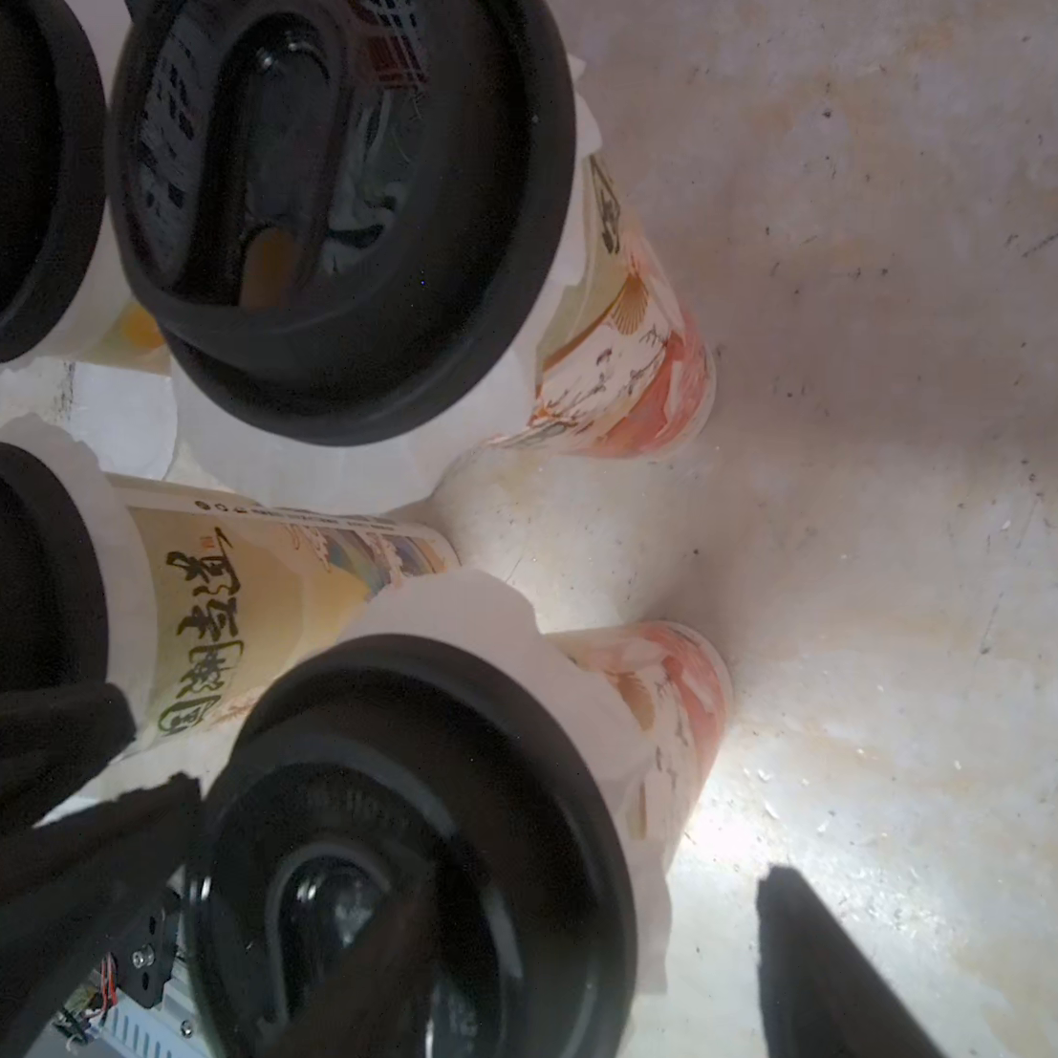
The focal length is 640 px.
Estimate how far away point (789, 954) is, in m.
0.079
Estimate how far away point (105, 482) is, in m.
0.163
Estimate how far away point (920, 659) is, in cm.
23.7
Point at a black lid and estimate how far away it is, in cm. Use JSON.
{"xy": [339, 157], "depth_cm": 10.0}
